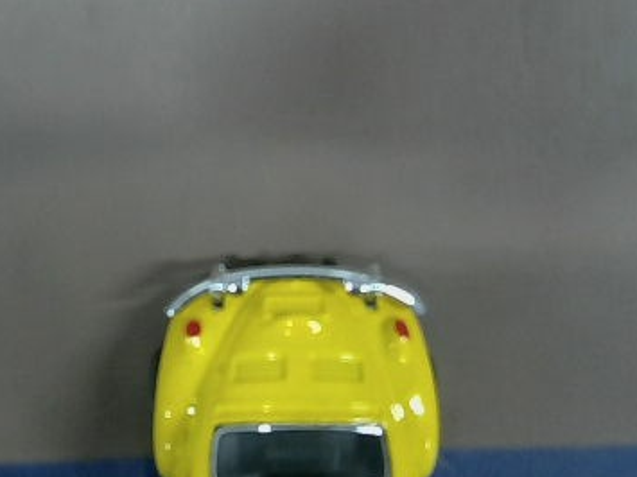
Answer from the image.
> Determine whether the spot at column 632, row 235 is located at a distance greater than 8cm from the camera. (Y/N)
Y.
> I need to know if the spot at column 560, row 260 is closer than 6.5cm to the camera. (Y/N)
N.
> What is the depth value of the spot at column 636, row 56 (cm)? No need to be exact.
14cm.
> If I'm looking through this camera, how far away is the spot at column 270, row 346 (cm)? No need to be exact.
13cm.
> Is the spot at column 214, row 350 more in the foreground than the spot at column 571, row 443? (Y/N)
Y.
